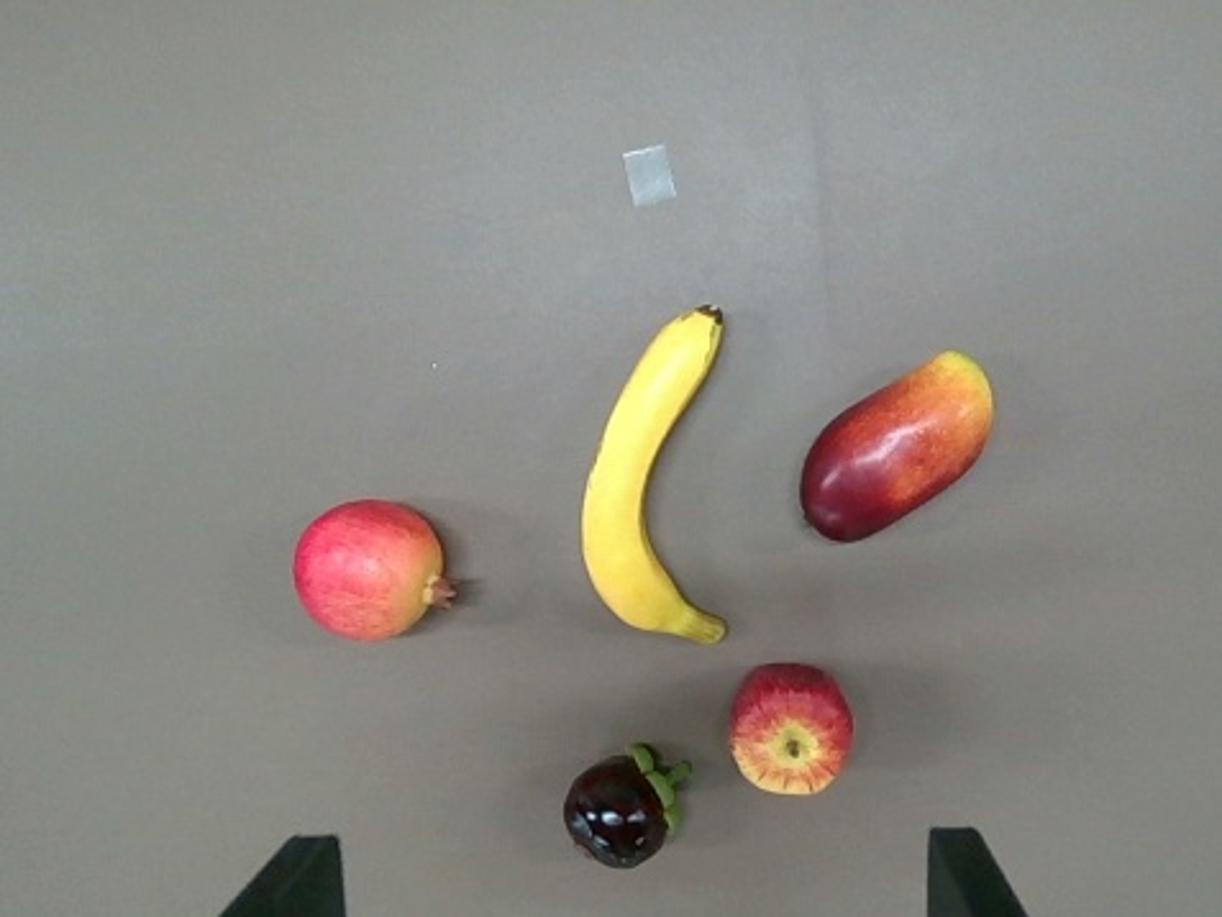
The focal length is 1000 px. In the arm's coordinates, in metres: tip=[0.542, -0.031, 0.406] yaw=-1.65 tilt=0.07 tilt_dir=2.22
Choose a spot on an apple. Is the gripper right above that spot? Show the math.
Apple: at (790, 713)
Going straight down, the gripper lands at: (725, 490)
Offset right in the picture ≈ 0.034 m
Offset up in the picture ≈ -0.115 m
Picture right, in the arm's axes = (cos(yaw), sin(yaw)) = (cos(-1.65), sin(-1.65)) = (-0.079, -0.997)
Picture up, in the arm's axes = (-sin(yaw), cos(yaw)) = (0.997, -0.079)
Move = offset right × picture right + offset up × picture up = 0.034 × (-0.079, -0.997) + (-0.115) × (0.997, -0.079) = (-0.117, -0.025) m
Target = tip + move = (0.542, -0.031) + (-0.117, -0.025) = (0.425, -0.056) m
Length of the move = √((-0.117)² + (-0.025)²) = 0.120 m
Lined up (within 0.02 m)? 0.120 ≥ 0.02, so no
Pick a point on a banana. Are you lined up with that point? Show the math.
Banana: at (631, 577)
Going straight down, the gripper lands at: (725, 490)
Offset right in the picture ≈ -0.052 m
Offset up in the picture ≈ -0.043 m
Picture right, in the arm's axes = (cos(yaw), sin(yaw)) = (cos(-1.65), sin(-1.65)) = (-0.079, -0.997)
Picture up, in the arm's axes = (-sin(yaw), cos(yaw)) = (0.997, -0.079)
Move = offset right × picture right + offset up × picture up = -0.052 × (-0.079, -0.997) + (-0.043) × (0.997, -0.079) = (-0.039, 0.055) m
Target = tip + move = (0.542, -0.031) + (-0.039, 0.055) = (0.503, 0.024) m
Length of the move = √((-0.039)² + 0.055²) = 0.067 m
Lined up (within 0.02 m)? 0.067 ≥ 0.02, so no
